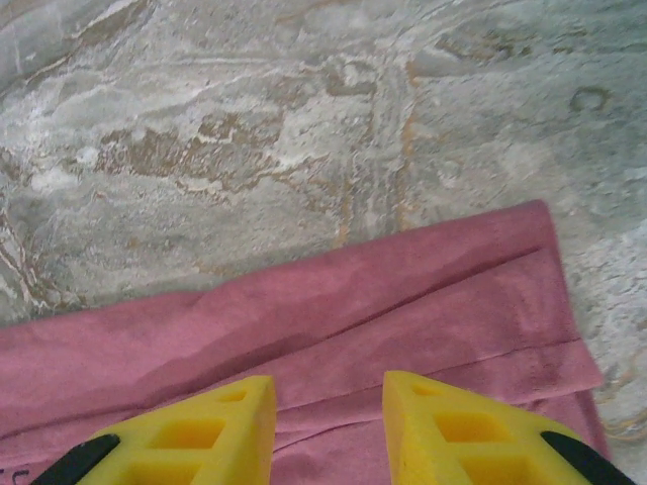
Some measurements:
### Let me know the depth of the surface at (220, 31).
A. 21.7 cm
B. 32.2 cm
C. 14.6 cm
A. 21.7 cm

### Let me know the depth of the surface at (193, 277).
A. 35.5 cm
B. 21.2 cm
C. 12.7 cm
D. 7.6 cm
B. 21.2 cm

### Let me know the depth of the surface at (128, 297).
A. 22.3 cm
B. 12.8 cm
A. 22.3 cm

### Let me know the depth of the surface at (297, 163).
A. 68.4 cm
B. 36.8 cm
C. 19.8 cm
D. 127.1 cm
C. 19.8 cm

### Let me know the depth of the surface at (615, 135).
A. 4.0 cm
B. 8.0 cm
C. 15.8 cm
C. 15.8 cm

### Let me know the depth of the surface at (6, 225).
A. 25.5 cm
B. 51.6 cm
A. 25.5 cm

